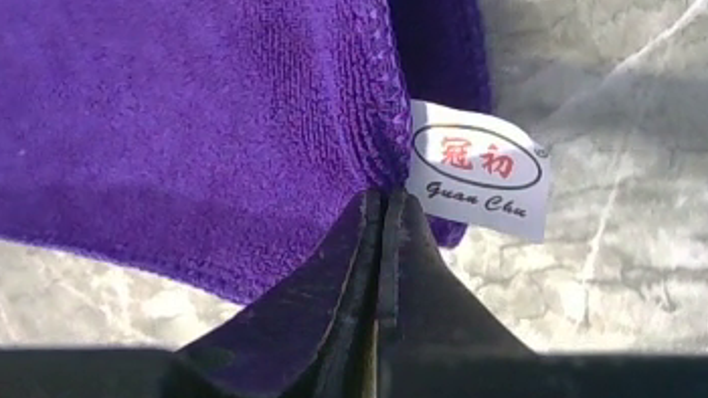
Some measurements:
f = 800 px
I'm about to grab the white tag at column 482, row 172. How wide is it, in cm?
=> 2.5 cm
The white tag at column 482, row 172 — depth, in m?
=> 0.145 m
